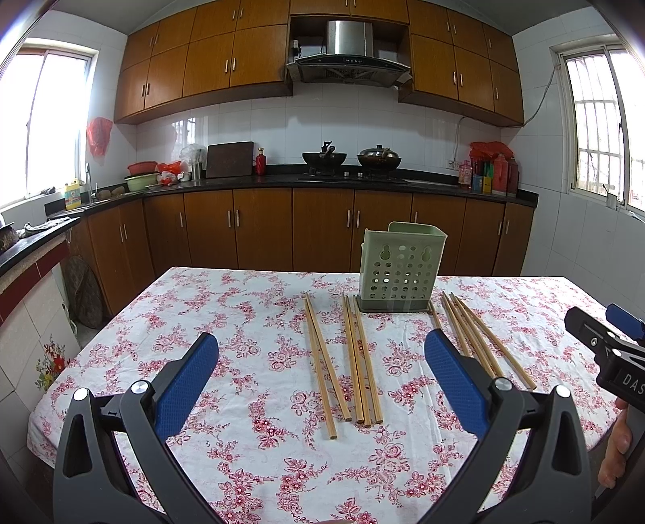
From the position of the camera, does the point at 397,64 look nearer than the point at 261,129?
Yes

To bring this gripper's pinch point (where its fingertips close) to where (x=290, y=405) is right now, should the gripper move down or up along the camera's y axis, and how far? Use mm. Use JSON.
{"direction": "down", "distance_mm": 117}

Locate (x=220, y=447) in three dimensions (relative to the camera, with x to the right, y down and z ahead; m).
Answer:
(-0.095, 0.173, 0.169)

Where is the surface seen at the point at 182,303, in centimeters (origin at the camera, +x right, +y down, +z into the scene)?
(-25.2, 7.5, 39.4)

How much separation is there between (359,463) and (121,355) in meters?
0.332

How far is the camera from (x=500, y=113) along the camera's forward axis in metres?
1.342

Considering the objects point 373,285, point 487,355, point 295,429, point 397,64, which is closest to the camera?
point 295,429

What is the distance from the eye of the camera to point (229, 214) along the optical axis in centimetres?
147.7

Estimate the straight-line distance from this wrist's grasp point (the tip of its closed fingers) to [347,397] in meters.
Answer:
0.162

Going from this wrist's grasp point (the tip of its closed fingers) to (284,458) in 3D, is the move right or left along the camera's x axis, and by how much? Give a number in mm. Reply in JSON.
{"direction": "left", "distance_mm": 34}

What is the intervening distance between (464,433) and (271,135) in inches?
82.27

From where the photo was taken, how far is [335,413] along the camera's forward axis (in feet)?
0.730

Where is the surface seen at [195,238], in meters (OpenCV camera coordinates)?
(-0.856, -0.157, 1.533)

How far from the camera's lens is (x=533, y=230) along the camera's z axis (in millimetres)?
1461

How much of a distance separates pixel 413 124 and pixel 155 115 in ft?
7.476

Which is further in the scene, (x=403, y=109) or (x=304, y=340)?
(x=403, y=109)

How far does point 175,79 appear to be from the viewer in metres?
1.267

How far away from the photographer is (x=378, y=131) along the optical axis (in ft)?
5.859

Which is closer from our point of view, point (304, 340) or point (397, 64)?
point (304, 340)

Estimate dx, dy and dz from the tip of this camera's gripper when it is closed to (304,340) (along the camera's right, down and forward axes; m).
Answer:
(-0.024, 0.074, 0.204)

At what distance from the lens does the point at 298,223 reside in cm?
150.4

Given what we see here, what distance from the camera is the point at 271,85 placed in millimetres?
1394

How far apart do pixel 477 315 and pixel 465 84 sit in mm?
1876

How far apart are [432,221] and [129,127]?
108.66 inches

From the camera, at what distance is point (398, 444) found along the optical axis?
181 millimetres

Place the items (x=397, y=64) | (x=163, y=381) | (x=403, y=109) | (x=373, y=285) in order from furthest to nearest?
(x=403, y=109) > (x=397, y=64) > (x=373, y=285) > (x=163, y=381)

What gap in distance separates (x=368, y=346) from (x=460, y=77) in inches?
79.82
